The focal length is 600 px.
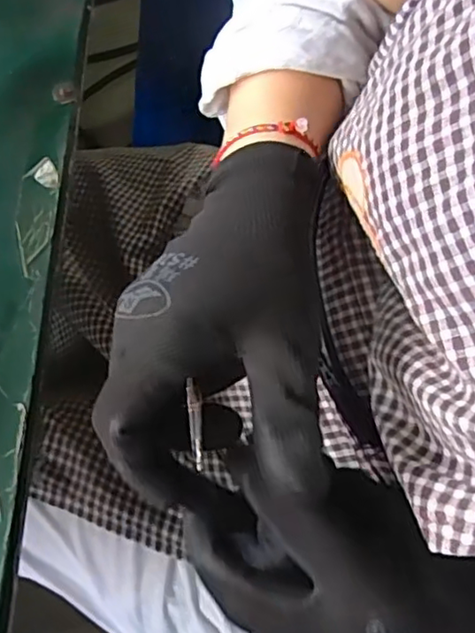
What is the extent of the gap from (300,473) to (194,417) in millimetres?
38

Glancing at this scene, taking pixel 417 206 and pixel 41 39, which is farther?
pixel 41 39

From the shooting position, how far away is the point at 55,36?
412 mm

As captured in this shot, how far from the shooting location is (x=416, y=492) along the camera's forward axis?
0.243 meters

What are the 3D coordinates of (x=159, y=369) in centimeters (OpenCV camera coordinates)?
(-3.0, 1.8, 22.5)

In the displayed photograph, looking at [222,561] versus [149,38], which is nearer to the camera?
[222,561]

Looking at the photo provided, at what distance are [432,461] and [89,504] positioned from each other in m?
0.234

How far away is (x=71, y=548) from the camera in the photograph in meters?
0.413

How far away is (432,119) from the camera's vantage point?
21.7cm

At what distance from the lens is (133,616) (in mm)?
424

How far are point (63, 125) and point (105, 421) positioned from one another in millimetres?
245

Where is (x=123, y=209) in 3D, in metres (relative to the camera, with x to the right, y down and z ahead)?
(-0.104, -0.098, 0.525)

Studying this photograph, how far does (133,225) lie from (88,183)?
8.1 cm

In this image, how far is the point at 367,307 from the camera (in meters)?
0.323

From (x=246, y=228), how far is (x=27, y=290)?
0.153 meters

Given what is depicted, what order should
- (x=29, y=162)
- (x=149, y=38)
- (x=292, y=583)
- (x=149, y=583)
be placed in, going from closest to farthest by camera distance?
(x=292, y=583), (x=29, y=162), (x=149, y=583), (x=149, y=38)

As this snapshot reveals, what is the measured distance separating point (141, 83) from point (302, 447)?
915 millimetres

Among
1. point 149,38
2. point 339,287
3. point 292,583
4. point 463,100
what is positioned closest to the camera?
point 463,100

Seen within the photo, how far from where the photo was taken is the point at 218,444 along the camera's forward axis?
27.0cm

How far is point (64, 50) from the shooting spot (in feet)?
1.341

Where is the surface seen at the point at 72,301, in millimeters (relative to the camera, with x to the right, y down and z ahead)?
(-135, -14, 472)

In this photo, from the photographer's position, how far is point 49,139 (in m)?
0.382

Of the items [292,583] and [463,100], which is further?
[292,583]
